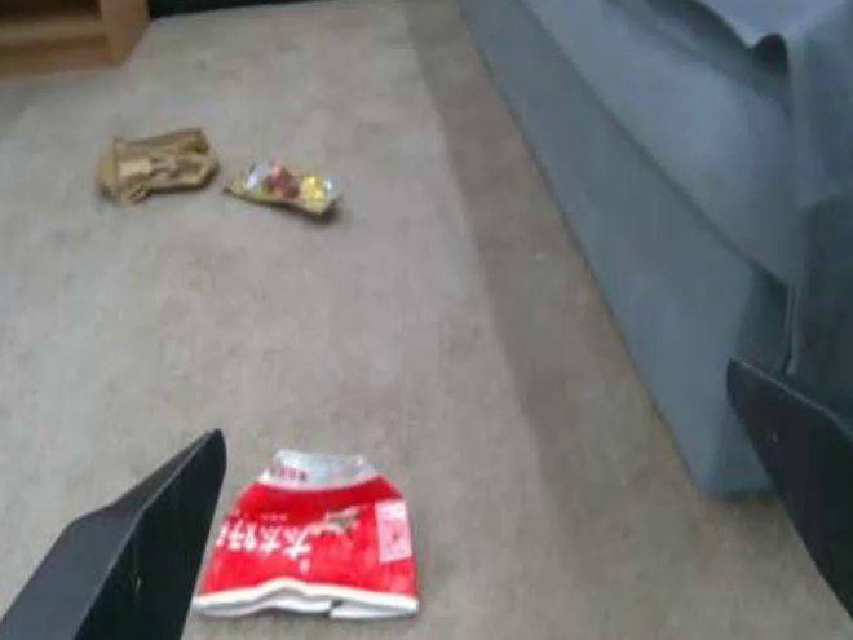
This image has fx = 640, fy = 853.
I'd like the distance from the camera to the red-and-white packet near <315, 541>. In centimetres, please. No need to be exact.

50 centimetres.

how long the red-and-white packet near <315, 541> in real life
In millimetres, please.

I'd say 150 millimetres.

